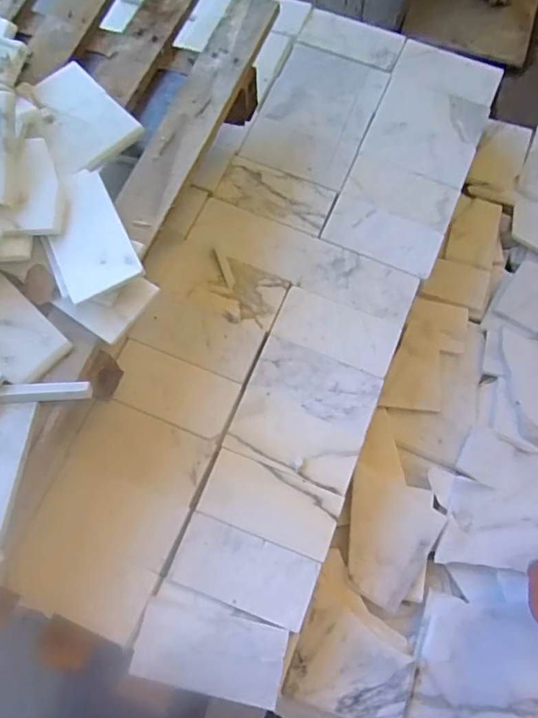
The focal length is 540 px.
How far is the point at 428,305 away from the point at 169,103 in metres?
0.46

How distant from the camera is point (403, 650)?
62.9 cm

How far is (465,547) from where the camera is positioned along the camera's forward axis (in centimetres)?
67.7

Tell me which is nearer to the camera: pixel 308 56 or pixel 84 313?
pixel 84 313

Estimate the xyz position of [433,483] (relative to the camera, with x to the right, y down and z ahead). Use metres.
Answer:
(0.218, 0.166, 0.715)

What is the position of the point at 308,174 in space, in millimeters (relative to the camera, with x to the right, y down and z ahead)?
(54, -254, 769)

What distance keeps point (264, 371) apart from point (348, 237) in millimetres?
223

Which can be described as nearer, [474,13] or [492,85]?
[492,85]

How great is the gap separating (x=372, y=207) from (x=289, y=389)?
294mm

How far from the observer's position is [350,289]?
71.0 cm

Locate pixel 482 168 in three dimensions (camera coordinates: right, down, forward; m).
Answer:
(0.363, -0.323, 0.956)

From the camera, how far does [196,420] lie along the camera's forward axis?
2.051ft

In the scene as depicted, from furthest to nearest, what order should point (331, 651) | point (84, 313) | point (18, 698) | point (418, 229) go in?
point (18, 698)
point (418, 229)
point (331, 651)
point (84, 313)

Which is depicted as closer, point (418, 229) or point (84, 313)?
point (84, 313)

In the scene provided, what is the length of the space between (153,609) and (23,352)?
0.953 ft

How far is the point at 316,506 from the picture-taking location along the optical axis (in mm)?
598

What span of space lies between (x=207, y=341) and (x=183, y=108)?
26.6cm

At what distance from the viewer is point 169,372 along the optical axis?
0.64m

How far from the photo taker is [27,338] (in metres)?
0.51

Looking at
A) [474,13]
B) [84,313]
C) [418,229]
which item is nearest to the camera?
[84,313]

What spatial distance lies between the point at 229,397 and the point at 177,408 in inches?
2.49

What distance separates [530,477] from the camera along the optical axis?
72.5cm

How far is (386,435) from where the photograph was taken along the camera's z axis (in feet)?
2.47
